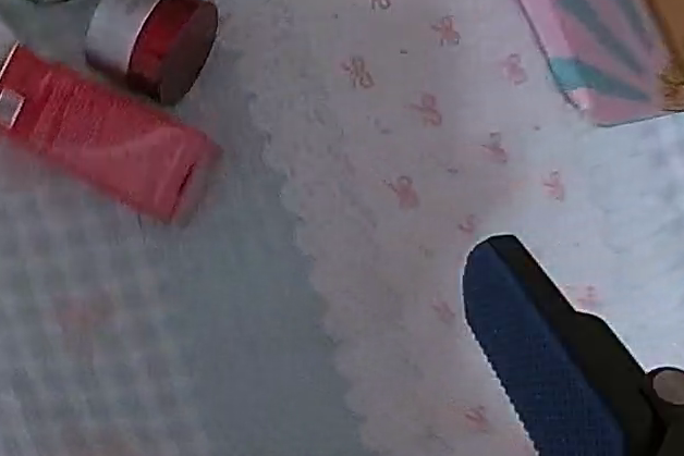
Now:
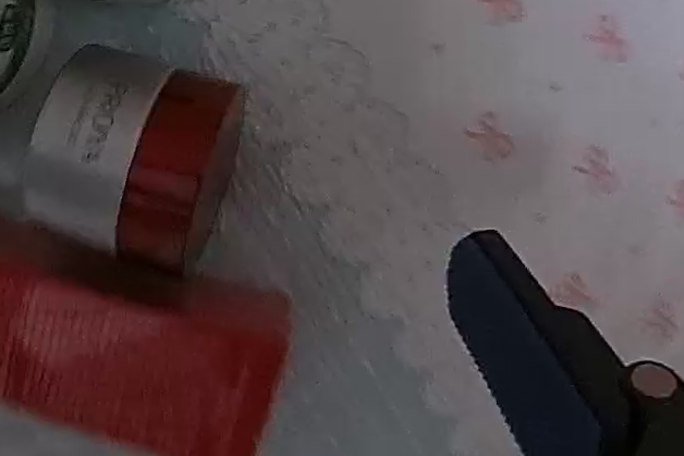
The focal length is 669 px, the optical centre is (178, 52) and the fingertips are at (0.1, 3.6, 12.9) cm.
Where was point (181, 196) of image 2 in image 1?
[165, 45]
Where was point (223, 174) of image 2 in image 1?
[197, 61]
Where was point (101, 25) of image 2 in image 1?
out of view
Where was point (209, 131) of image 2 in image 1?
[188, 17]
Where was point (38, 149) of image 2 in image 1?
[96, 18]
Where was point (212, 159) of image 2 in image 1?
[187, 35]
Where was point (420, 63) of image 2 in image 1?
[324, 23]
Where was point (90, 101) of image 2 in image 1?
out of view
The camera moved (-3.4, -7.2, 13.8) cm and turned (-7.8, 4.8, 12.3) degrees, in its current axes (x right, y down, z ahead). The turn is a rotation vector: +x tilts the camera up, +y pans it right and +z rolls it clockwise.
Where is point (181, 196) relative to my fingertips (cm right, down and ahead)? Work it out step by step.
In image 1: (165, 45)
Lens distortion: small
With the camera's turn undone = (165, 45) rotated by (7.8, -4.8, -12.3) degrees = (98, -37)
Disparity in y = -37 − 196 = -233 px
Pixels from centre = -37 − 52 = -89 px
Depth = (focal length × move down − pixels from centre × move ahead) ÷ disparity = (669 × (-7.2) − (-89) × 13.8) ÷ (-233) = (-4816.8 − (-1228.2)) ÷ (-233) = -3588.6 ÷ (-233) = 15.4 cm
Right of the camera = (x − centre x) × depth ÷ focal length = (181 − 178) × 15.4 ÷ 669 = 0.1 cm
Down from the camera = (y − centre y) × depth ÷ focal length = (196 − 52) × 15.4 ÷ 669 = 3.3 cm
Offset = (right, down, depth) − fingertips = (0.1, 3.3, 15.4) − (0.1, 3.6, 12.9) = (0.0, -0.3, 2.5) cm
Is that point where the fingertips would close? no
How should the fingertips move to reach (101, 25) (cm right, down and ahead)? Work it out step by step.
In image 1: out of view, so can't triangulate
Depth by eye ≈ 19.3 cm
Right of the camera = (x − centre x) × depth ÷ focal length = (101 − 178) × 19.3 ÷ 669 = -2.2 cm
Down from the camera = (y − centre y) × depth ÷ focal length = (25 − 52) × 19.3 ÷ 669 = -0.8 cm
Offset = (right, down, depth) − fingertips = (-2.2, -0.8, 19.3) − (0.1, 3.6, 12.9) = (-2.3, -4.4, 6.4) cm
Is that point where the fingertips would close? no
